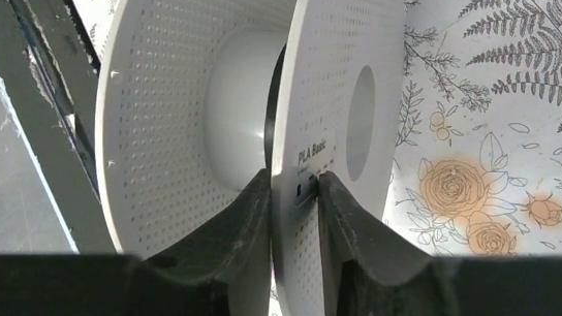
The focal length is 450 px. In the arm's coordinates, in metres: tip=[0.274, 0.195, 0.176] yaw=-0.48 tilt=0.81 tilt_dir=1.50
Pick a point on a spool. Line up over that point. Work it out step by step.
Spool: pixel (251, 73)
Going straight down, the gripper lands at: (371, 133)
Gap right in the image ~ -0.037 m
Gap up in the image ~ 0.034 m
Image right, in the arm's axes = (cos(yaw), sin(yaw)) = (cos(-0.48), sin(-0.48)) = (0.887, -0.462)
Image up, in the arm's axes = (-sin(yaw), cos(yaw)) = (0.462, 0.887)
Move = gap right * image right + gap up * image up = -0.037 * (0.887, -0.462) + 0.034 * (0.462, 0.887) = (-0.017, 0.047) m
Target = tip + move = (0.274, 0.195) + (-0.017, 0.047) = (0.257, 0.242) m
Distance to move = sqrt((-0.017)**2 + 0.047**2) = 0.050 m
Already lined up (within 0.02 m)? 0.050 >= 0.02, so no
